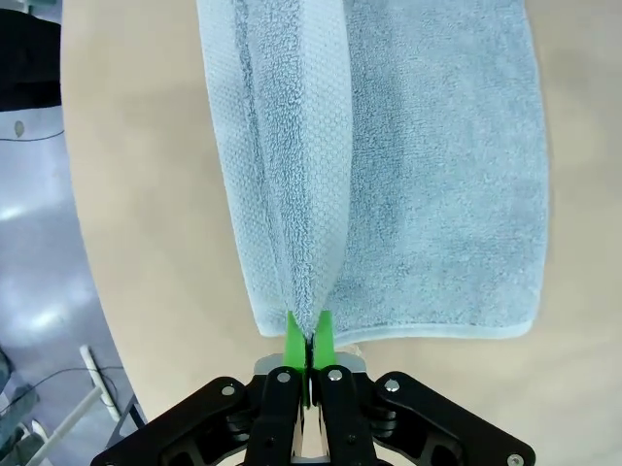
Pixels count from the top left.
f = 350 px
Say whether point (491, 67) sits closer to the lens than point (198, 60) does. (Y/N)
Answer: Y
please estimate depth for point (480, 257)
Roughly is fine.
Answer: about 17 centimetres
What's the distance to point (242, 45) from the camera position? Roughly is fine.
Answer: about 15 centimetres
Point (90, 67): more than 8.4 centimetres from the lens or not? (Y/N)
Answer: Y
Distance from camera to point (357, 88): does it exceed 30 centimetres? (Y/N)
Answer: N
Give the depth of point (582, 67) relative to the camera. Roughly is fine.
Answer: about 13 centimetres
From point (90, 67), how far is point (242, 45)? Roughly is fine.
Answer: about 11 centimetres
